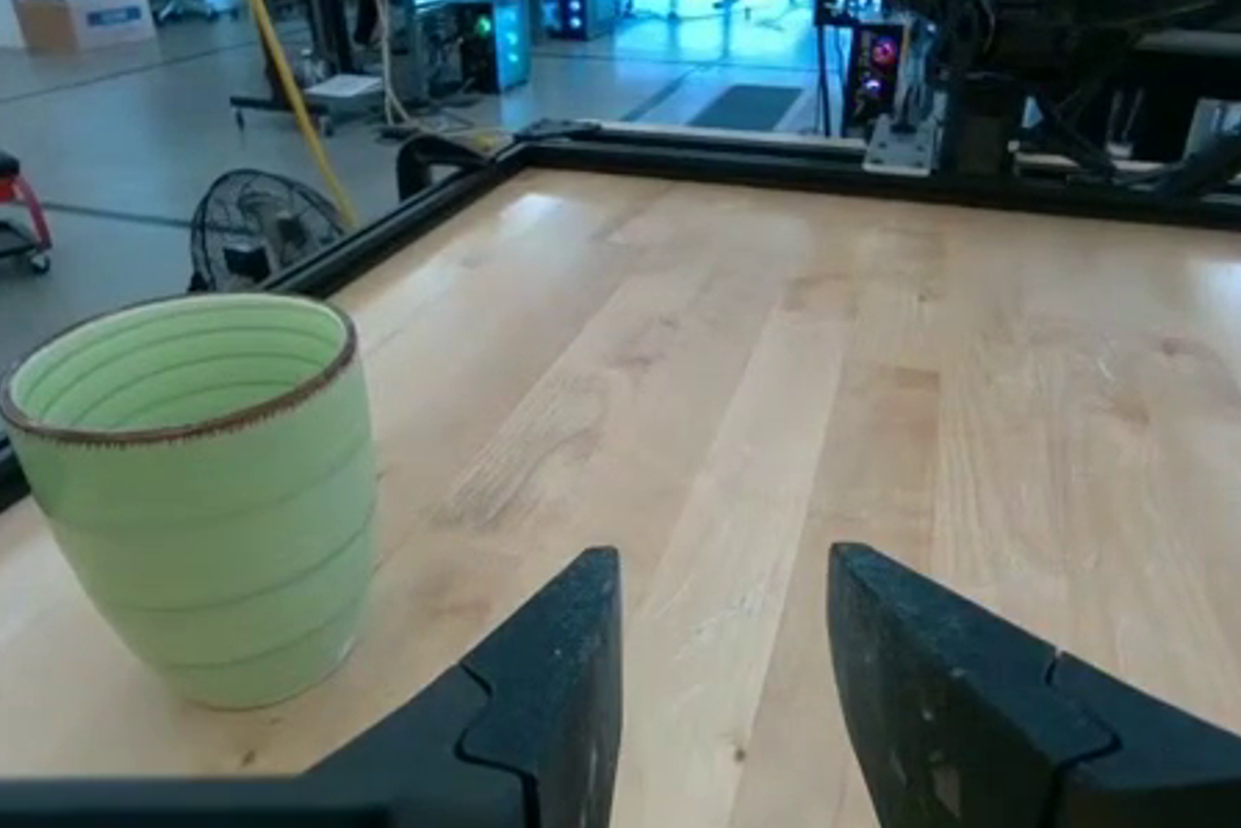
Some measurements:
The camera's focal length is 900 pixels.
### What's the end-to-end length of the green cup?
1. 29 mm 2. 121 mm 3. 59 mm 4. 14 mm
2.

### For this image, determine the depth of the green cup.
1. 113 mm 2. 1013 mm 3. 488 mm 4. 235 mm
4.

